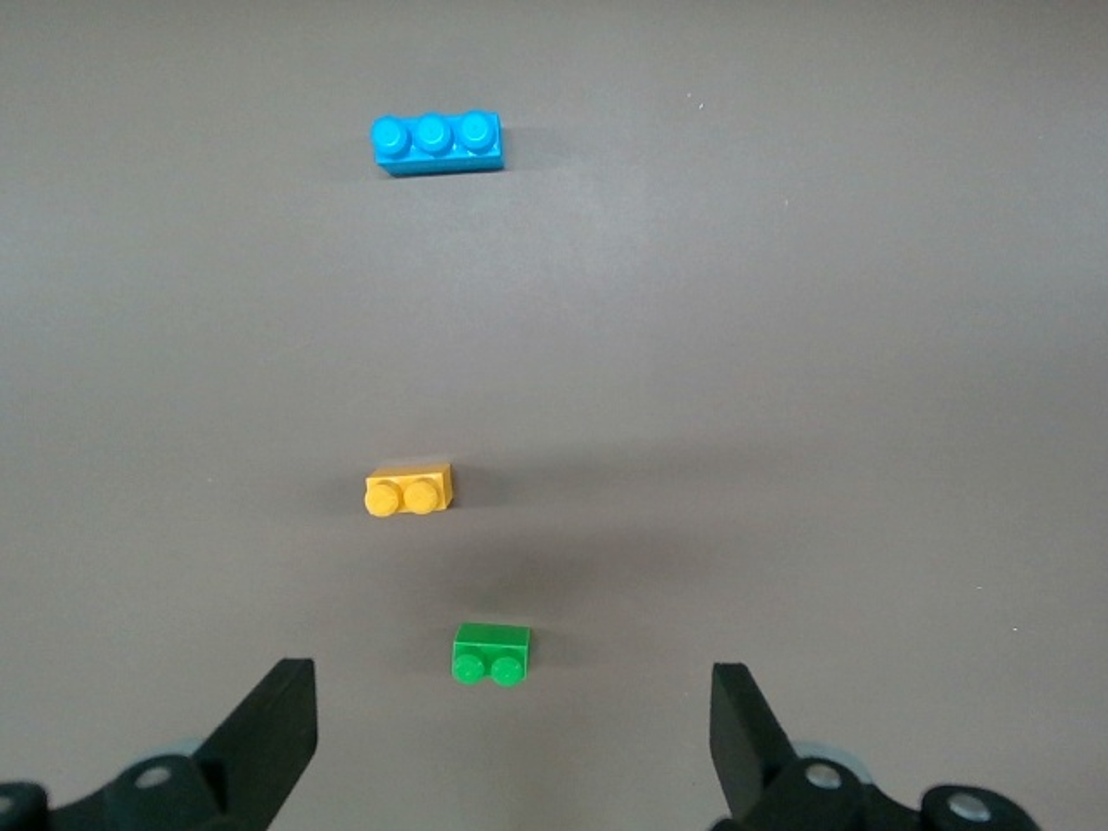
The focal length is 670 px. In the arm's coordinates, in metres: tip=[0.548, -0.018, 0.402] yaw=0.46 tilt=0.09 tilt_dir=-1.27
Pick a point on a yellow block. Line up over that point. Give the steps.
Yellow block: at (421, 489)
Going straight down, the gripper lands at: (553, 409)
Offset right in the image: about -0.106 m
Offset up in the image: about -0.055 m
Image right, in the arm's axes = (cos(yaw), sin(yaw)) = (cos(0.46), sin(0.46)) = (0.896, 0.444)
Image up, in the arm's axes = (-sin(yaw), cos(yaw)) = (-0.444, 0.896)
Move = offset right * image right + offset up * image up = -0.106 * (0.896, 0.444) + (-0.055) * (-0.444, 0.896) = (-0.071, -0.096) m
New position = tip + move = (0.548, -0.018) + (-0.071, -0.096) = (0.477, -0.114) m
Length of the move = sqrt((-0.071)^2 + (-0.096)^2) = 0.119 m
Lined up already (within 0.02 m)? 0.119 >= 0.02, so no
